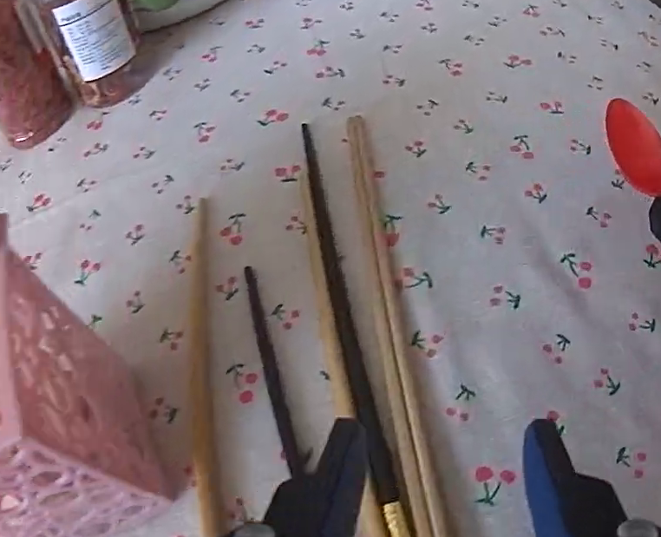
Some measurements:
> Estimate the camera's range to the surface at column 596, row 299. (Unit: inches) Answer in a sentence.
The image puts the surface at column 596, row 299 at a depth of 8.0 in.
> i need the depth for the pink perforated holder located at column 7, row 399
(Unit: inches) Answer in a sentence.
Looking through the camera, the pink perforated holder located at column 7, row 399 is about 4.3 in away.
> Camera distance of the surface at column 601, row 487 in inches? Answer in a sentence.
The surface at column 601, row 487 is at a depth of 3.3 in.
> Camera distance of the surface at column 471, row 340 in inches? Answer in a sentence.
The surface at column 471, row 340 sits 8.1 in from the camera.
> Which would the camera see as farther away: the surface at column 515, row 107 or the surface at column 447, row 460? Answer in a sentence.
Given the surface at column 515, row 107 and the surface at column 447, row 460, the farther one from the lens is the surface at column 515, row 107.
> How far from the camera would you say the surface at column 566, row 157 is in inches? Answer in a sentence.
Seen from the camera, the surface at column 566, row 157 lies at a depth of 9.8 in.
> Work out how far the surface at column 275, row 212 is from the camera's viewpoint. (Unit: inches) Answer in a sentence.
Relative to the camera, the surface at column 275, row 212 sits at a depth of 10.1 in.
